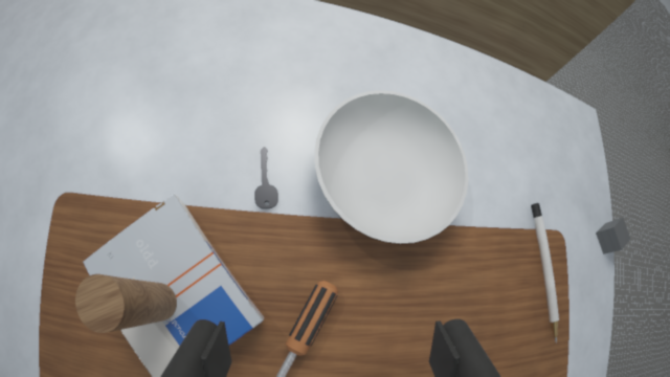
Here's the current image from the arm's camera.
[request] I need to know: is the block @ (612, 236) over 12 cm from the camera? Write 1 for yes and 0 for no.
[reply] 1
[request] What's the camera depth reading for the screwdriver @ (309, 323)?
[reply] 22.7 cm
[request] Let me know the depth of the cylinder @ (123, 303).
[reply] 12.1 cm
